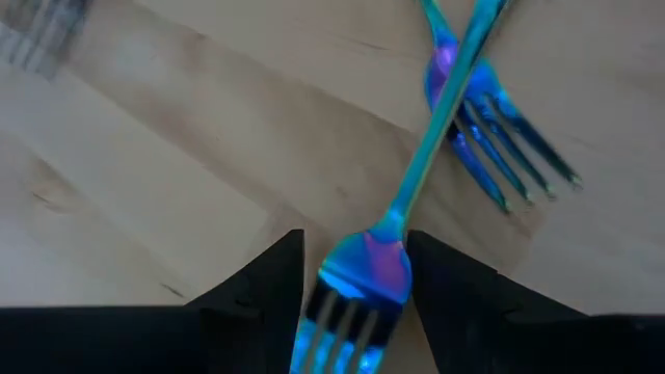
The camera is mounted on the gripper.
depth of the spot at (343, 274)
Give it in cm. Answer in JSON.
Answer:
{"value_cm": 9.3}
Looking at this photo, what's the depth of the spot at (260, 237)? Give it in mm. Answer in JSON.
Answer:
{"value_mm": 125}
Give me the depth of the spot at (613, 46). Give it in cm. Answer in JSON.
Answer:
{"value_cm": 11.3}
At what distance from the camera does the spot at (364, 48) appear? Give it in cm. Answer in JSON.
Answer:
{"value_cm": 13.6}
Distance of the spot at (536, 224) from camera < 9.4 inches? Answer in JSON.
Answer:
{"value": true}
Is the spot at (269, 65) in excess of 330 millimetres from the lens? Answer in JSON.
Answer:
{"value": false}
